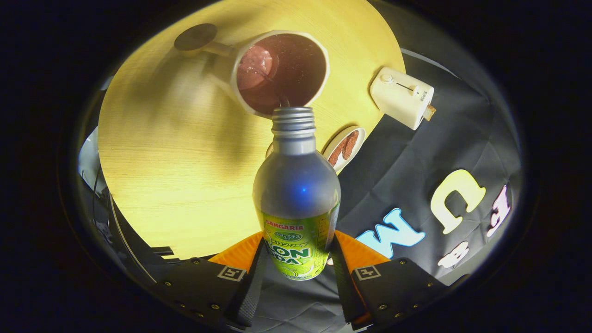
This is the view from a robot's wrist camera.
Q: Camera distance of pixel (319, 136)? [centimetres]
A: 35.7cm
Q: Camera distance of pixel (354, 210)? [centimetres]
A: 69.9cm
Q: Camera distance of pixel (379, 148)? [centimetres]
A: 61.4cm
